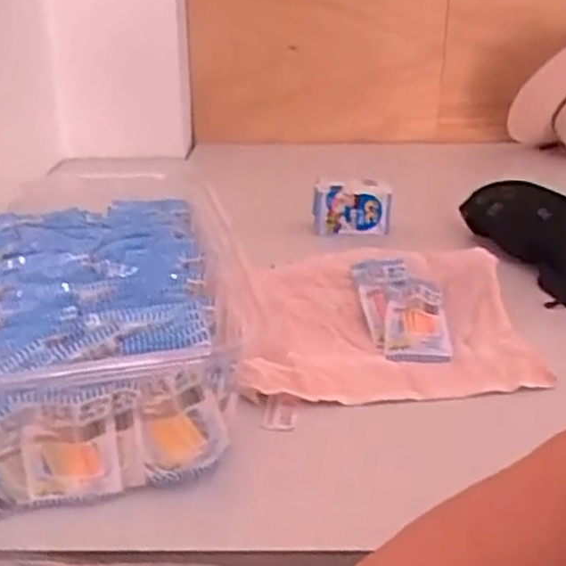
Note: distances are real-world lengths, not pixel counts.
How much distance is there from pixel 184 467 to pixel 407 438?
19.5 centimetres

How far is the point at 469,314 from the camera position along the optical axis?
75.9 cm

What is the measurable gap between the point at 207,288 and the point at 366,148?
3.592ft

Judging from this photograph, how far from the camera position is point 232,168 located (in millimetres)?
1484

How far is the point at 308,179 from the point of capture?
55.89 inches

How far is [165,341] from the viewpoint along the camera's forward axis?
51.5 centimetres

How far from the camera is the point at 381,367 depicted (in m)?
0.680

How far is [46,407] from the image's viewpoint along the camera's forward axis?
18.41 inches

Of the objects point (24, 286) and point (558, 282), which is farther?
point (558, 282)

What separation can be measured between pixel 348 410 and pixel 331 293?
168 mm

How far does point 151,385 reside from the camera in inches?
19.03

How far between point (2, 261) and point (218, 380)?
310mm

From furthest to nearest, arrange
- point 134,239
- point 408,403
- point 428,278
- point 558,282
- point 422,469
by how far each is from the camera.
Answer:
point 558,282 → point 428,278 → point 134,239 → point 408,403 → point 422,469

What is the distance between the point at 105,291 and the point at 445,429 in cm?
32.1

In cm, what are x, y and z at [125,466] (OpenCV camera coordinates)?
(-11.6, 13.5, 51.9)

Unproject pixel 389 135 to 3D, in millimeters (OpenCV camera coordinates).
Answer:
(273, -375, 1773)

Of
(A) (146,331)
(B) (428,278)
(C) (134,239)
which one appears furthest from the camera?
(B) (428,278)

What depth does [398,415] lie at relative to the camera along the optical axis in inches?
24.54

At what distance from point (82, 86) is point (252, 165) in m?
0.470

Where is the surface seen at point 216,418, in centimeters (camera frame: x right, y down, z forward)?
(-4.8, 9.7, 50.6)

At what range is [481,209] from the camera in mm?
989

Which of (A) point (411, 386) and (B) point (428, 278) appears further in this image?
(B) point (428, 278)

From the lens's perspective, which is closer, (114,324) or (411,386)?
(114,324)
